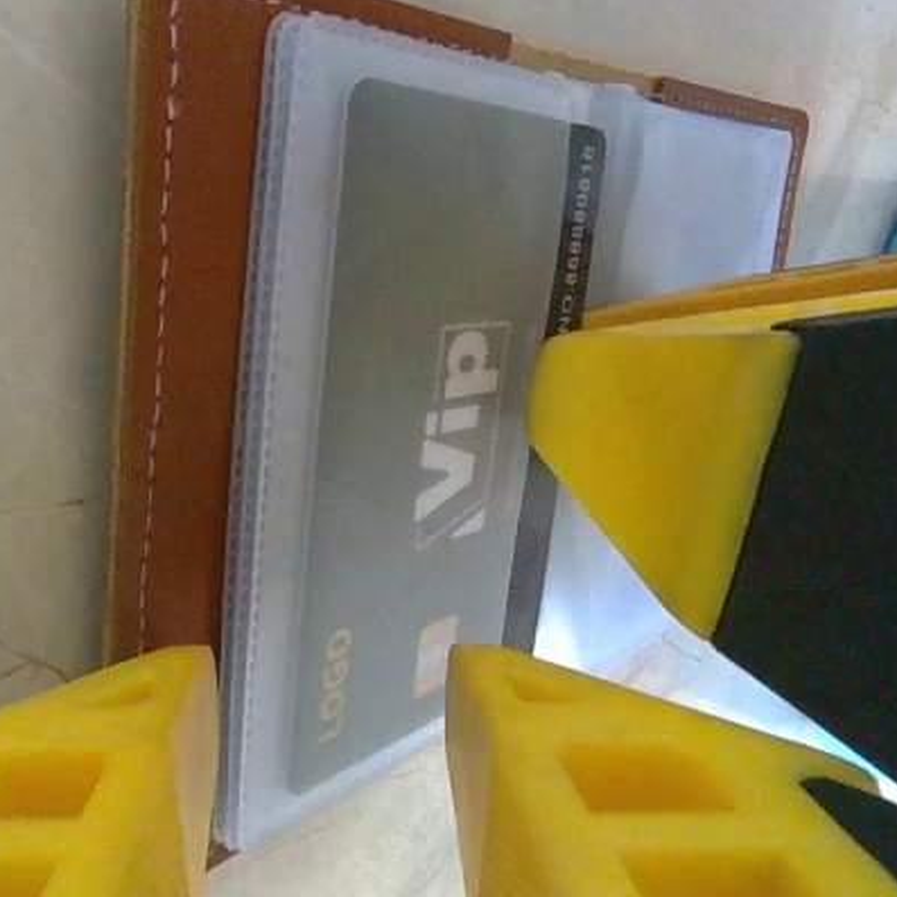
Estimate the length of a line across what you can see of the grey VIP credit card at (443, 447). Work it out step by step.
Real span ~ 8.5 cm
Edge pixels: (416, 728), (477, 103)
Apparent span = sqrt((477 - 416)**2 + (728 - 103)**2) = 628 px
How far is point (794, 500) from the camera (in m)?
0.09
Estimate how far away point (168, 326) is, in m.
0.09
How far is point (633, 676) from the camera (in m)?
0.19
